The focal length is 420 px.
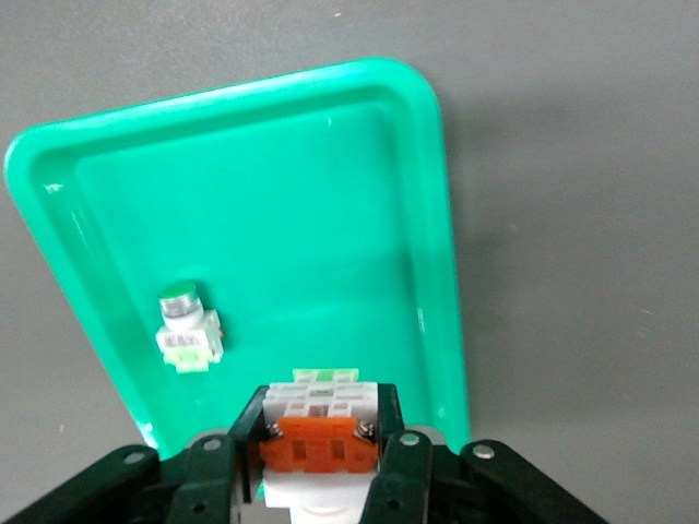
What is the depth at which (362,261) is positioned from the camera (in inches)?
11.99

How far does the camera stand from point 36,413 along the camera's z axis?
37.5cm

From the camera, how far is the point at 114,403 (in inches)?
14.50

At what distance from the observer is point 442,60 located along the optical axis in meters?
0.249

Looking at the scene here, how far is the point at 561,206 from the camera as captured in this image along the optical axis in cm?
28.5

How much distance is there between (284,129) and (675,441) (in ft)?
1.402

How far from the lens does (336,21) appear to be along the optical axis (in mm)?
241

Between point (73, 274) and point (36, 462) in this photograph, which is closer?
point (73, 274)

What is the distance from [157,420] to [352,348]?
17.1 centimetres

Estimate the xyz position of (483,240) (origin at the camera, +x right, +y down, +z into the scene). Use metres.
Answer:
(0.092, -0.018, 0.297)

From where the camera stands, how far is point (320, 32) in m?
0.243

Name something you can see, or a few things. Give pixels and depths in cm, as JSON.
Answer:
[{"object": "white green button", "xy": [316, 391], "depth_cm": 13.9}, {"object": "green tray", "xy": [307, 219], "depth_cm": 29.2}]

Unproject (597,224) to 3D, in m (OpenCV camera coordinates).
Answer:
(0.169, -0.029, 0.290)

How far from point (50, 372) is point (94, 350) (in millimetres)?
49

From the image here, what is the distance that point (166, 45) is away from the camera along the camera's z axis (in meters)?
0.247

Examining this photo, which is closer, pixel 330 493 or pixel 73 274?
pixel 330 493

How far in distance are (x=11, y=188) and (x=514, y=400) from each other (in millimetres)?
395

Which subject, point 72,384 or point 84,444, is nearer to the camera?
point 72,384
